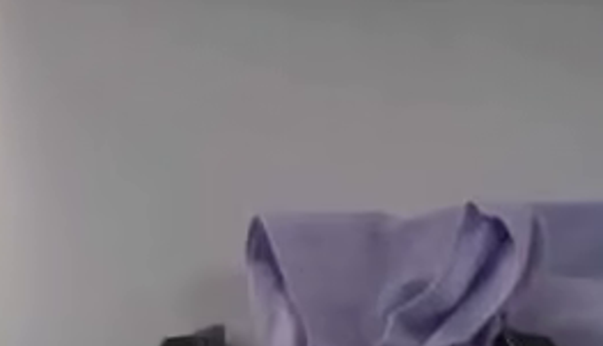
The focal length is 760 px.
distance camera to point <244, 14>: 522 mm
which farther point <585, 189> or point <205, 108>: Point <205, 108>
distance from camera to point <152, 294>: 272 mm
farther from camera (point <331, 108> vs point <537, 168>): Point <331, 108>
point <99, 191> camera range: 332 mm
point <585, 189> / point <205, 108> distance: 195 mm
